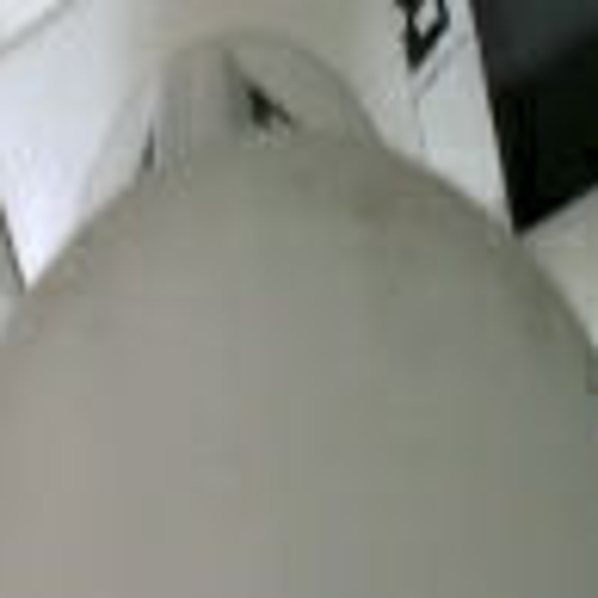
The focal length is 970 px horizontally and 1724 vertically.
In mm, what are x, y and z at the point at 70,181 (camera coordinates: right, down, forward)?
(-31, -9, 129)

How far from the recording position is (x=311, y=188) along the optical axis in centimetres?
6.2

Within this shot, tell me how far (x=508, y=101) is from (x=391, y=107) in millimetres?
73

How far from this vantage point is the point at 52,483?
0.06 m

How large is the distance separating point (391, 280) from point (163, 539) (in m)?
0.02

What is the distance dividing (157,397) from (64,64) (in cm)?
7.3

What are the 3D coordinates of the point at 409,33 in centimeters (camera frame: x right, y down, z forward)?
(2.0, -2.7, 17.5)

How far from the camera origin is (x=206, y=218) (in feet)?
0.21

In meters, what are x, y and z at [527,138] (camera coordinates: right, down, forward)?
(0.045, -0.018, 0.200)

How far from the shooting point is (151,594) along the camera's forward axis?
2.23 inches

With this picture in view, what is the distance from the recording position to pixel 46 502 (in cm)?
6.0

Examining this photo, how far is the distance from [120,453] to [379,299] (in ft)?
0.05

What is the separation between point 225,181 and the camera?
6.4cm

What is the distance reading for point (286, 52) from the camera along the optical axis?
0.410ft

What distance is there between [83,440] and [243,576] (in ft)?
0.04

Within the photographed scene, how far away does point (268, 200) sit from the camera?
0.204 ft

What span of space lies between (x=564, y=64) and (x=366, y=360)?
0.492 ft

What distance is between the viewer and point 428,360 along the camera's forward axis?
0.06m
